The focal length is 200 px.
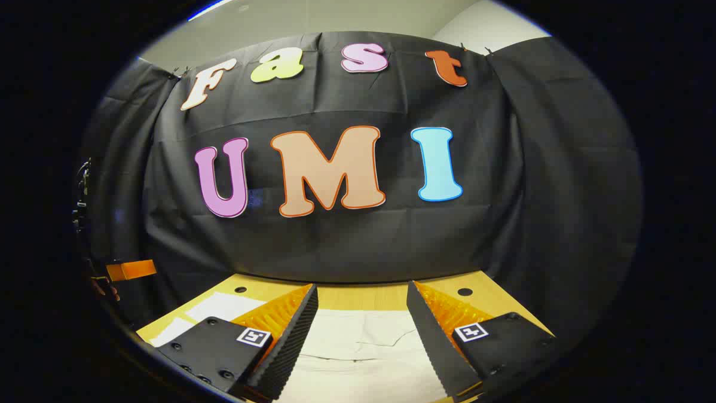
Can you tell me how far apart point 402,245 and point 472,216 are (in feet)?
0.953

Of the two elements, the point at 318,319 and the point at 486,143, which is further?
the point at 486,143

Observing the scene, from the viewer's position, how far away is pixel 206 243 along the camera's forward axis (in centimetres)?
59.1

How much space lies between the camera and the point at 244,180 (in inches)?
23.46

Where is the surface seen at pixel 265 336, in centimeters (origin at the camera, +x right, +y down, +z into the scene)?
(-4.7, 7.7, 6.4)

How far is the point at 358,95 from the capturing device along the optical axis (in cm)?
60.0

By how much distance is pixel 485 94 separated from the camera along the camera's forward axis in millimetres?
602

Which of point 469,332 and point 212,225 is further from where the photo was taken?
point 212,225

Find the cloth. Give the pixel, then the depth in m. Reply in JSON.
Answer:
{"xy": [360, 335], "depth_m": 0.381}

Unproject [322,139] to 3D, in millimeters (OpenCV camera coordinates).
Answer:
(-118, -235, 599)

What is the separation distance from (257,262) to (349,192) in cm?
48.5

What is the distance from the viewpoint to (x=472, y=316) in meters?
0.083

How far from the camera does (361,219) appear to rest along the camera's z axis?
62.1 centimetres

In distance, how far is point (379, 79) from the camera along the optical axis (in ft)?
1.965

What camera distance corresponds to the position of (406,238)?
62.1cm

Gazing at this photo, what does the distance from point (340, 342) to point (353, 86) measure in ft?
3.011

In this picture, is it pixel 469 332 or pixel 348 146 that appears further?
pixel 348 146

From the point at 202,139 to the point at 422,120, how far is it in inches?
34.33
